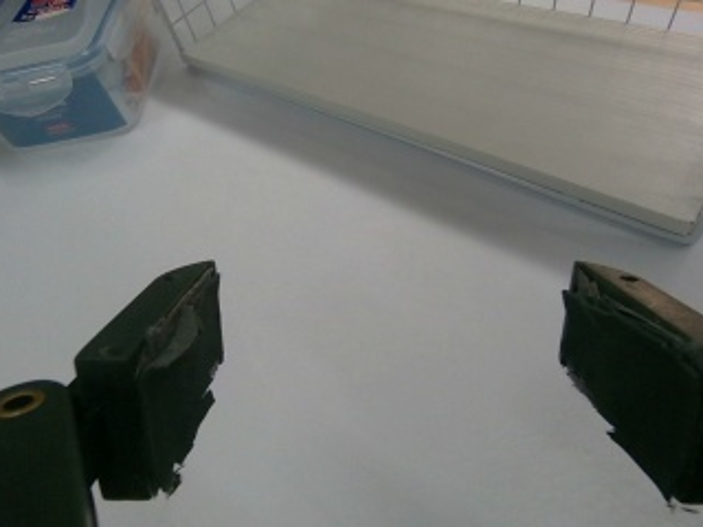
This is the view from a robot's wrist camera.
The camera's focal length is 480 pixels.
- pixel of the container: <51, 66>
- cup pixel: Not visible.
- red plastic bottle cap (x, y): No red plastic bottle cap in this image.
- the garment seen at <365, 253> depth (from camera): Not in this picture.
